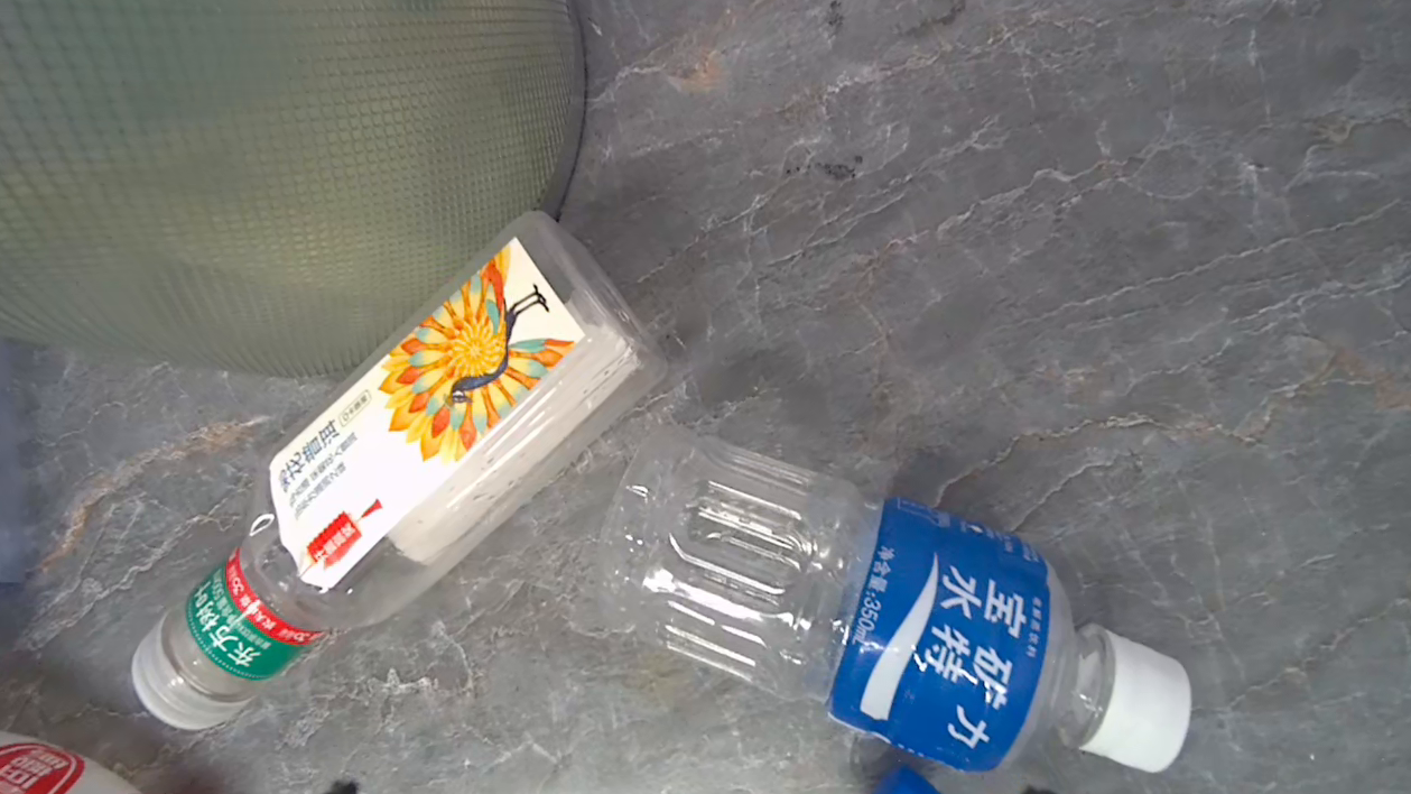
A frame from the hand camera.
Would pushing the white-capped bottle at (889, 618) to the right, as seen from the camera, move it toward the peacock-label bottle at (435, 444)?
No.
Imagine looking back at the camera from the far side of the scene. Would the peacock-label bottle at (435, 444) be on your right or left compared to the white-capped bottle at (889, 618)?
Right.
If a level laser beam moves upward across the image from its bottom, which of the white-capped bottle at (889, 618) or the peacock-label bottle at (435, 444) does it cross first?
The white-capped bottle.
